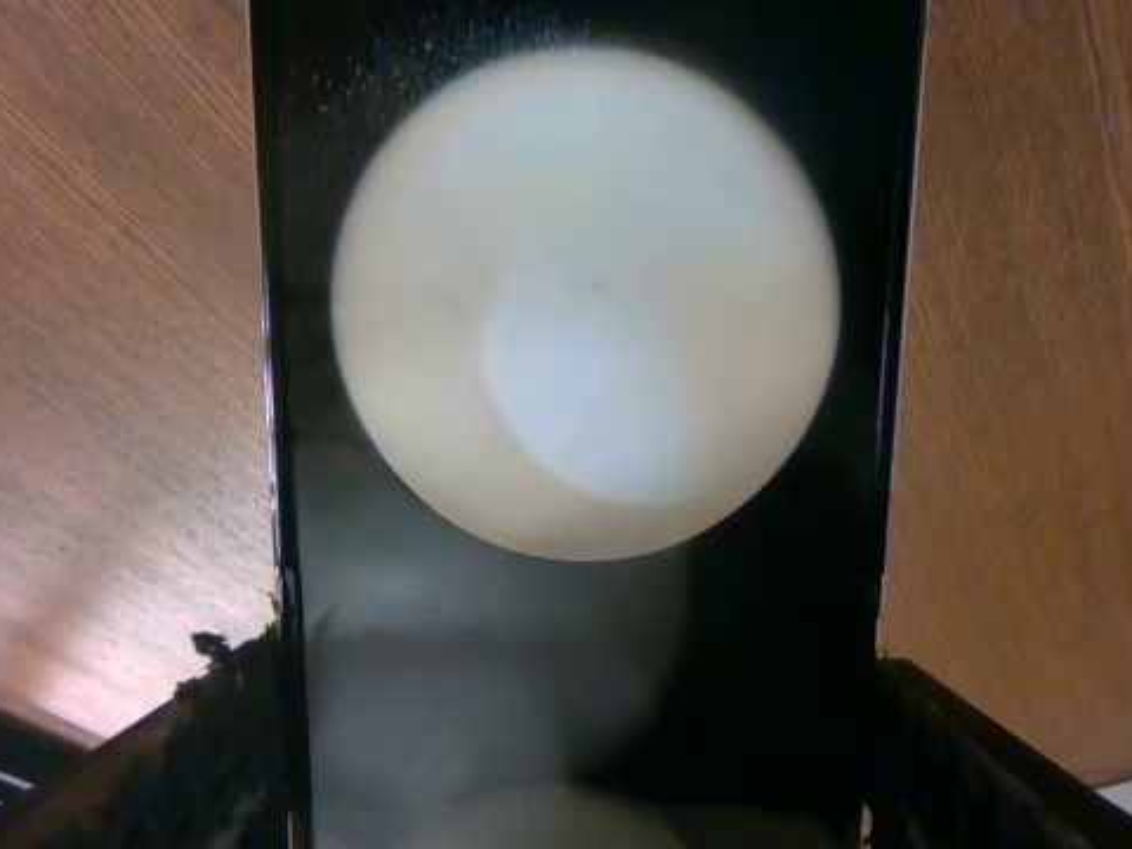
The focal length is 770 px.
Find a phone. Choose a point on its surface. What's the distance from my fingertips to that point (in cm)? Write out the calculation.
Where the fingertips would meet: pixel (585, 697), depth ~ 9.5 cm
Phone: pixel (630, 687), depth ~ 9.1 cm
Ahead = object depth - fingertip depth = 9.1 - 9.5 = -0.4 cm
Right of the fingertips ~ 0.5 cm
Down from the fingertips ~ -0.3 cm
Distance = sqrt(ahead**2 + right**2 + down**2) = sqrt((-0.4)**2 + 0.5**2 + (-0.3)**2) = 0.7 cm
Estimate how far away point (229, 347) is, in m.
0.229
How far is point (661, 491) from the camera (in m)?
0.086
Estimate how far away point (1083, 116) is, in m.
0.193
